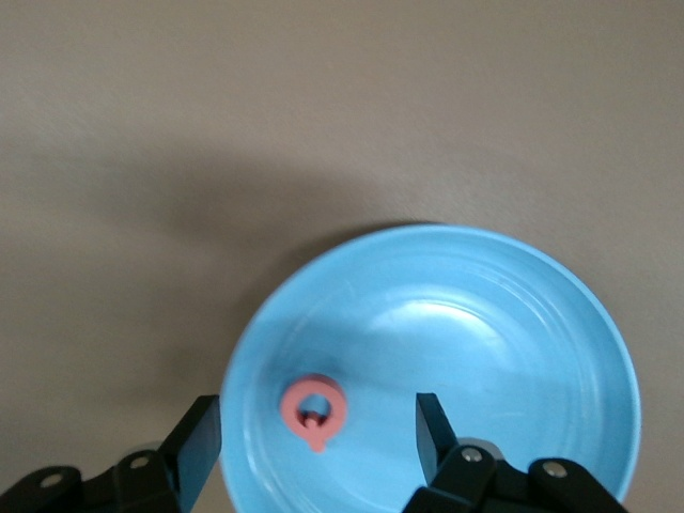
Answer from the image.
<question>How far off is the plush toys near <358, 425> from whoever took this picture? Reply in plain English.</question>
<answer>I can't spot any plush toys.</answer>
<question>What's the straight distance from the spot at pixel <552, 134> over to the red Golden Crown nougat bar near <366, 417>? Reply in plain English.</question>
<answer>There isn't a red Golden Crown nougat bar in this view.</answer>
